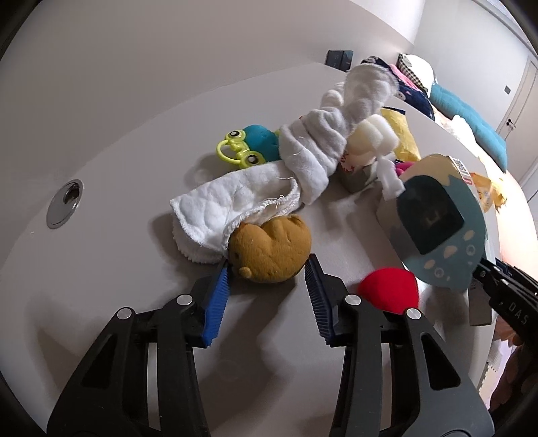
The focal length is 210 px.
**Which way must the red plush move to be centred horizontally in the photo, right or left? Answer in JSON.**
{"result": "left"}

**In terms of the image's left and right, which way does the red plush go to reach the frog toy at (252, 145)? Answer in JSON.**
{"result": "left"}

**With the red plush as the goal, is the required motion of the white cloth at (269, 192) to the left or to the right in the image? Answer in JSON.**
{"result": "right"}

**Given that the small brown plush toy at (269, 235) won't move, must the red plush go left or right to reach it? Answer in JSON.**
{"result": "left"}

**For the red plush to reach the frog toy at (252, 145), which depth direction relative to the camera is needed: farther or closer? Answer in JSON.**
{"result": "farther"}

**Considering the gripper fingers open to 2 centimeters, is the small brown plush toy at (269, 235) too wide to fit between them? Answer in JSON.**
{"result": true}

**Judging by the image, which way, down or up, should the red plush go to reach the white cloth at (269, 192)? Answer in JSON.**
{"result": "up"}

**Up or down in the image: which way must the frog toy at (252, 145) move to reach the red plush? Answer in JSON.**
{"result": "down"}

